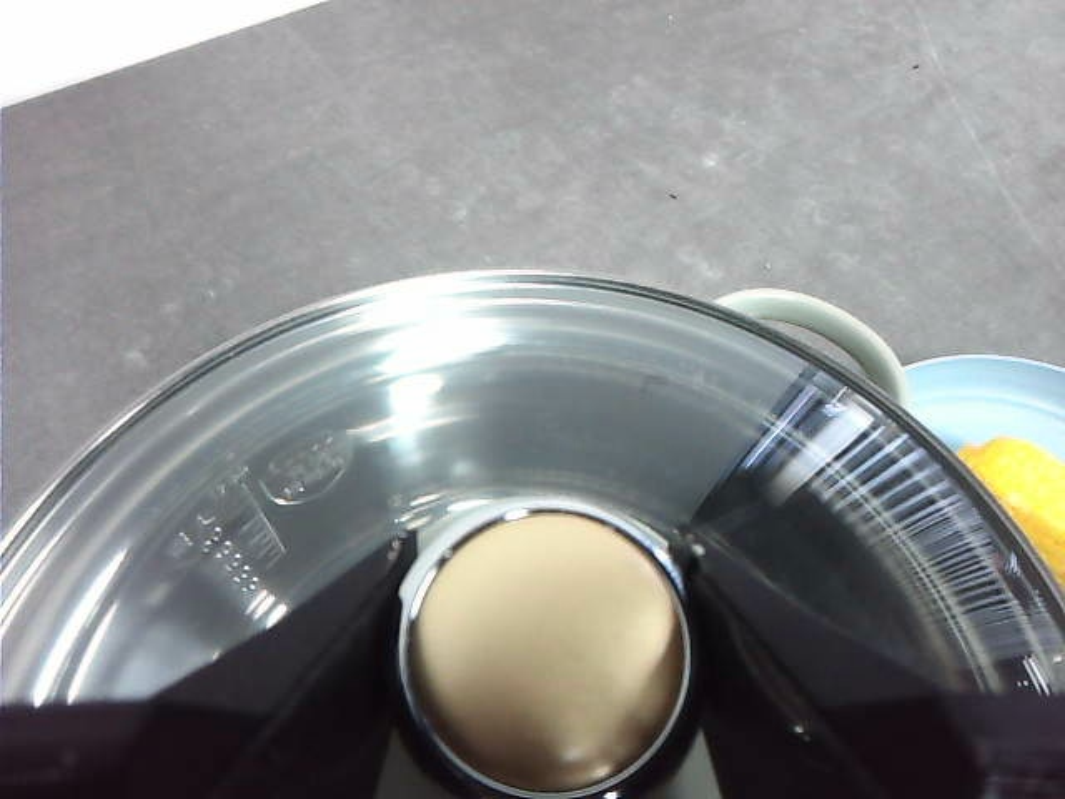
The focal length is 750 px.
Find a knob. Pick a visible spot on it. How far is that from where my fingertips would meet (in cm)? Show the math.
Where the fingertips would meet: pixel (544, 553), depth ≈ 13.3 cm
Knob: pixel (546, 651), depth ≈ 9.6 cm
Forward = object depth - fingertip depth = 9.6 - 13.3 = -3.7 cm
Right of the fingertips ≈ 0.0 cm
Down from the fingertips ≈ 0.5 cm
Straight-line distance = √(forward² + right² + down²) = √((-3.7)² + 0.0² + 0.5²) = 3.7 cm
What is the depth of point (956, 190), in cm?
44.1
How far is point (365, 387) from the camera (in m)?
0.20
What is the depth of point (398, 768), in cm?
10.6
